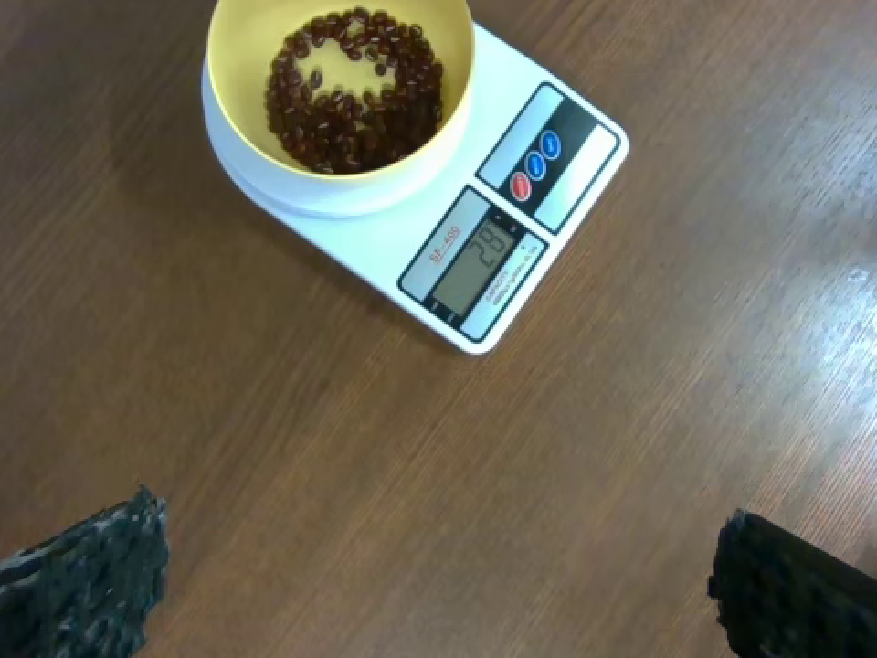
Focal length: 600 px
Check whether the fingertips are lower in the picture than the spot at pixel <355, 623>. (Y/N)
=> N.
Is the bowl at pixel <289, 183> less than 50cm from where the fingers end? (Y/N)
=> Y
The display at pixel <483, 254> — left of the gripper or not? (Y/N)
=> N
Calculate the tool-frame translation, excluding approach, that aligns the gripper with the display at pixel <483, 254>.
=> Aligning the claw with the display at pixel <483, 254> in the gripper's frame takes 1.8cm right and 3.2cm down.
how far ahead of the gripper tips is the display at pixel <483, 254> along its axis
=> Counting only the direction the gripper points, the display at pixel <483, 254> is ahead of the jaw tips by 23.4cm.
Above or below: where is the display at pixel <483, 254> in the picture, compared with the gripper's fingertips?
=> The display at pixel <483, 254> appears above the gripper's fingertips in the picture.
